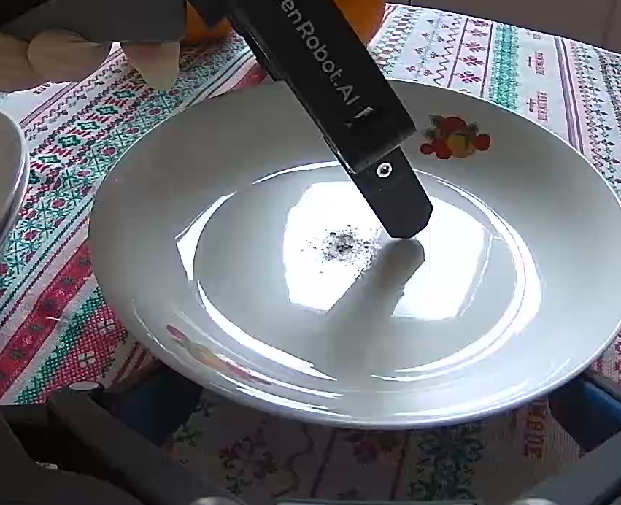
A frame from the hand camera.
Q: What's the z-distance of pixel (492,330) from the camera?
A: About 15.0 centimetres.
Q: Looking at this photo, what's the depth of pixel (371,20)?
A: Somewhere near 32.0 centimetres.
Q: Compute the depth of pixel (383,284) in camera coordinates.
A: 16.7 centimetres from the camera.
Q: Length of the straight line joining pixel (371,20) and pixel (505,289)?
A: Approximately 22.5 centimetres.
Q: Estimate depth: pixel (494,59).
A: The camera is 35.1 centimetres from pixel (494,59).
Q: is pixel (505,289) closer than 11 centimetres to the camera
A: no
